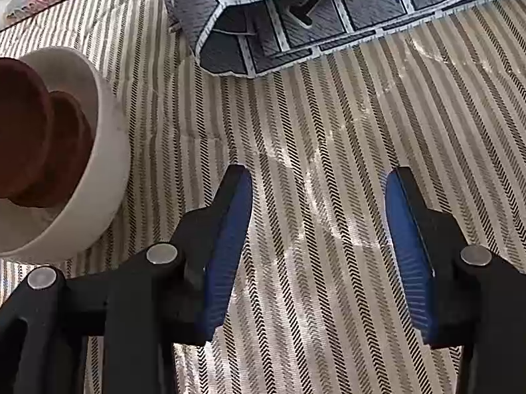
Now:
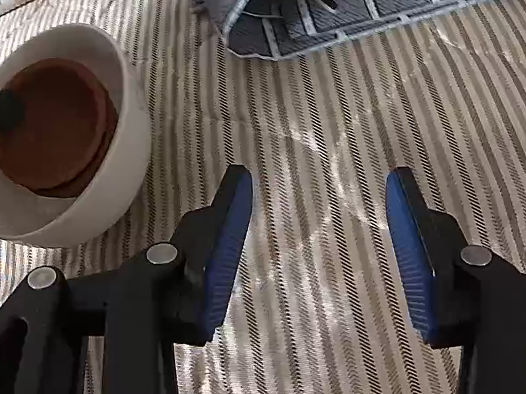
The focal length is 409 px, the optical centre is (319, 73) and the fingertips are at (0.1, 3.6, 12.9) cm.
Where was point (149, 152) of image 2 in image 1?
[128, 171]
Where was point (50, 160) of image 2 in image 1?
[34, 179]
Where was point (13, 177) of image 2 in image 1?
out of view
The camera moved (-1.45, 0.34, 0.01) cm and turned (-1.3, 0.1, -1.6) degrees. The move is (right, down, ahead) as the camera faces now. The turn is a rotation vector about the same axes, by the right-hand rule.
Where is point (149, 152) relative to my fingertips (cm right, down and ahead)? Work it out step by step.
Same point in image 1: (128, 171)
Lens distortion: too large to triangulate
Estimated depth ~ 18.4 cm
Right of the camera ~ -8.3 cm
Down from the camera ~ 3.9 cm
From the fingertips = (right, down, depth) - fingertips = (-8.3, 3.9, 18.4) - (0.1, 3.6, 12.9) = (-8.4, 0.3, 5.5) cm
Between the fingers? no
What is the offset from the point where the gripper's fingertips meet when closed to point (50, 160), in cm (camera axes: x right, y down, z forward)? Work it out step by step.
Same point in image 1: (34, 179)
Lens distortion: too large to triangulate
Estimated depth ~ 16.5 cm
Right of the camera ~ -13.1 cm
Down from the camera ~ 4.2 cm
From the fingertips = (right, down, depth) - fingertips = (-13.1, 4.2, 16.5) - (0.1, 3.6, 12.9) = (-13.2, 0.6, 3.6) cm
Between the fingers? no
